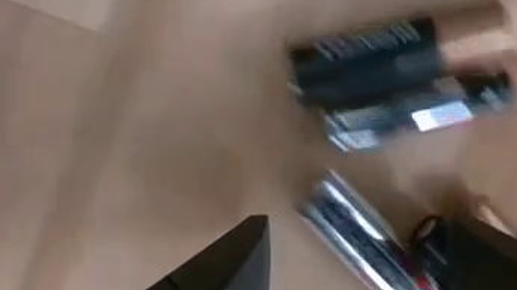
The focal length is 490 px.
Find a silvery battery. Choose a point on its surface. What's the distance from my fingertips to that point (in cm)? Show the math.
Where the fingertips would meet: at (366, 235), depth ≈ 10.9 cm
Silvery battery: at (348, 224), depth ≈ 11.1 cm
Forward = object depth − fingertip depth = 11.1 − 10.9 = 0.2 cm
Right of the fingertips ≈ -0.4 cm
Down from the fingertips ≈ -0.2 cm
Straight-line distance = √(forward² + right² + down²) = √(0.2² + (-0.4)² + (-0.2)²) = 0.5 cm
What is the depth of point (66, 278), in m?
0.113
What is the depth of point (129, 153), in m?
0.112
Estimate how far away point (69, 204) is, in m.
0.111
